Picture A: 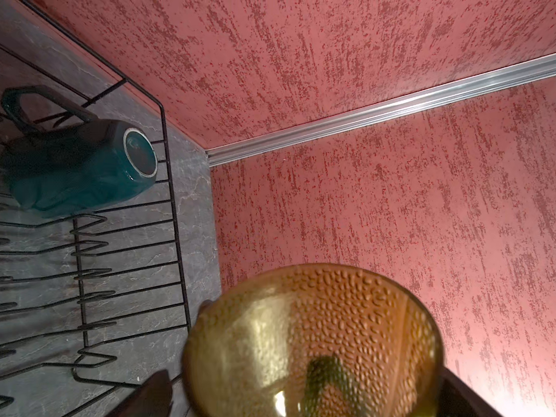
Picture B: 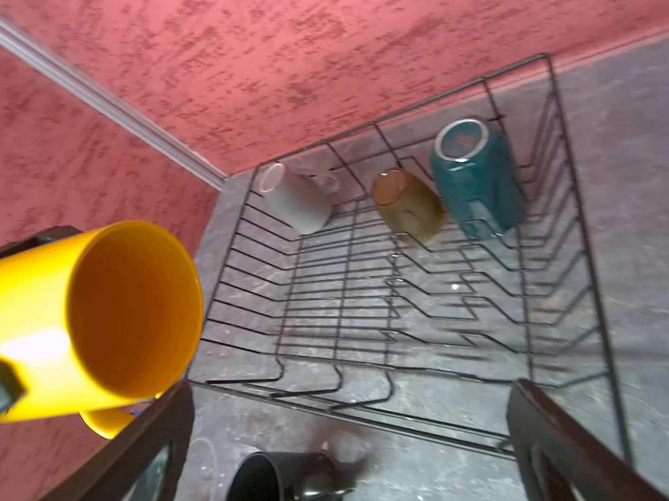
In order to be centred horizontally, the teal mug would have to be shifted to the left.
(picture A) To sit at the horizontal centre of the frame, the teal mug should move right.
